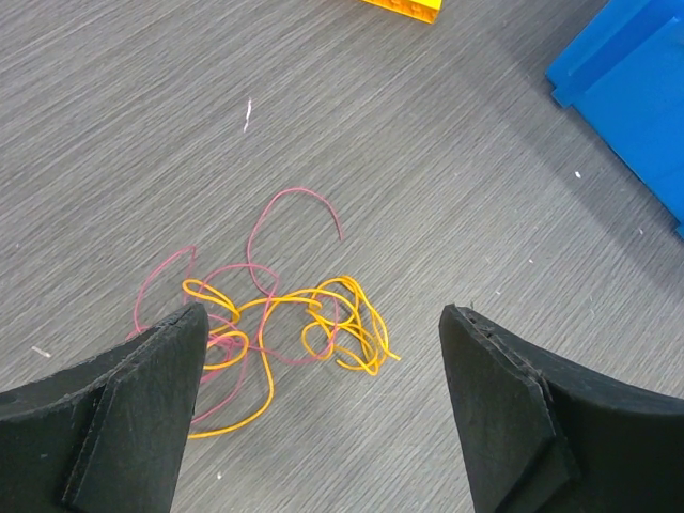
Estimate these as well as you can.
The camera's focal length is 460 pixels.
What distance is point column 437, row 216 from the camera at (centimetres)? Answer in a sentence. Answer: Along the camera's viewing axis, point column 437, row 216 is 31.3 cm out.
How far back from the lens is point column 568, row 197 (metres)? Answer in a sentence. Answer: Measured from the camera, point column 568, row 197 is 0.335 m away.
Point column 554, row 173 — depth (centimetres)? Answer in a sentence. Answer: Point column 554, row 173 sits 33.7 cm from the camera.
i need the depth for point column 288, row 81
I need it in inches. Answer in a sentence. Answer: Point column 288, row 81 appears at a camera distance of 12.4 in.
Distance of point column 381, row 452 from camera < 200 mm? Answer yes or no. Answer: No.
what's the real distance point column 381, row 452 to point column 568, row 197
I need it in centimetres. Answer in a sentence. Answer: The actual distance between point column 381, row 452 and point column 568, row 197 is close to 22.2 cm.
